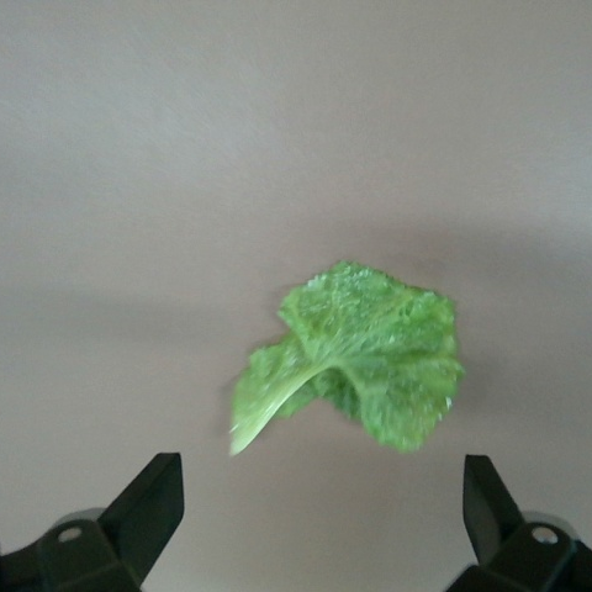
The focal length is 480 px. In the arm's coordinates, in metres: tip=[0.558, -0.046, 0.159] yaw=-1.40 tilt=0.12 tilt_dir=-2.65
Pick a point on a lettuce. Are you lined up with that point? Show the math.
Lettuce: pixel (363, 364)
Spot straight below the gripper: (328, 349)
Gap right in the picture ≈ 0.023 m
Gap up in the picture ≈ -0.010 m
Picture right, in the arm's axes = (cos(yaw), sin(yaw)) = (cos(-1.40), sin(-1.40)) = (0.170, -0.985)
Picture up, in the arm's axes = (-sin(yaw), cos(yaw)) = (0.985, 0.170)
Move = gap right · picture right + gap up · picture up = 0.023 · (0.170, -0.985) + (-0.010) · (0.985, 0.170) = (-0.006, -0.024) m
Goal = tip + move = (0.558, -0.046) + (-0.006, -0.024) = (0.552, -0.070) m
Distance to move = √((-0.006)² + (-0.024)²) = 0.025 m
Lined up (within 0.02 m)? 0.025 ≥ 0.02, so no
